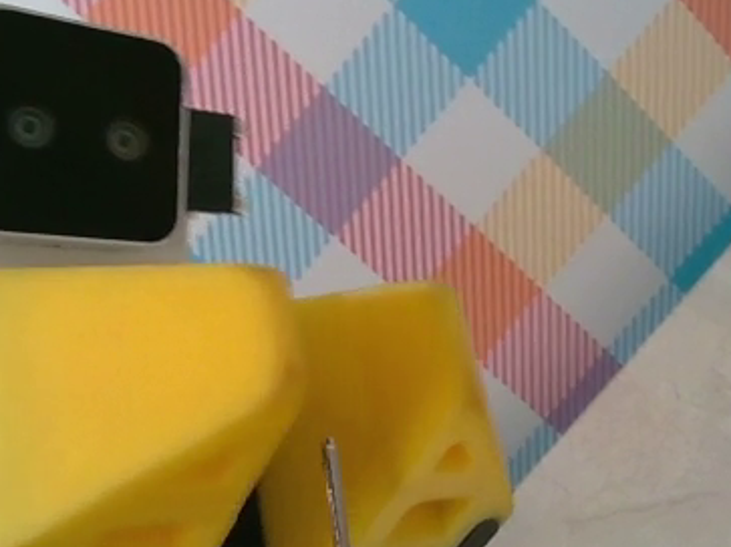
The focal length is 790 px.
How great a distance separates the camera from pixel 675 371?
60.8 cm

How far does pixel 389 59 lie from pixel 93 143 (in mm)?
546

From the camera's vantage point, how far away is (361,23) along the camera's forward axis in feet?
2.204

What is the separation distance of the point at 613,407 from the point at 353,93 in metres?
0.335

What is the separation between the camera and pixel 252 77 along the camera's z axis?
2.166 ft

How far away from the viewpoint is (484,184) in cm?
70.4

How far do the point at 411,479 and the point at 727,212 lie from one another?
0.737 meters

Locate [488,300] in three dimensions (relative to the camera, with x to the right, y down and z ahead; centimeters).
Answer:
(11.0, 2.5, 71.7)

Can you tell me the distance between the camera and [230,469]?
75 millimetres

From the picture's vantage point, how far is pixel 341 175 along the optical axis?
26.83 inches

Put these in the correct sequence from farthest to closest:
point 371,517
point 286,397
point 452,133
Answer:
point 452,133 > point 371,517 > point 286,397

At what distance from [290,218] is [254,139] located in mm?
71

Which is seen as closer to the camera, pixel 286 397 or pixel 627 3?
pixel 286 397

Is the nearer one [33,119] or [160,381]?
[160,381]

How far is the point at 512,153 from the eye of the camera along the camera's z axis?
0.706 m

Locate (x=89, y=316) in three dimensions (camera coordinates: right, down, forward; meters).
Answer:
(-0.027, 0.004, 0.078)

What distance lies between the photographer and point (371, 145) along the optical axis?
0.683m
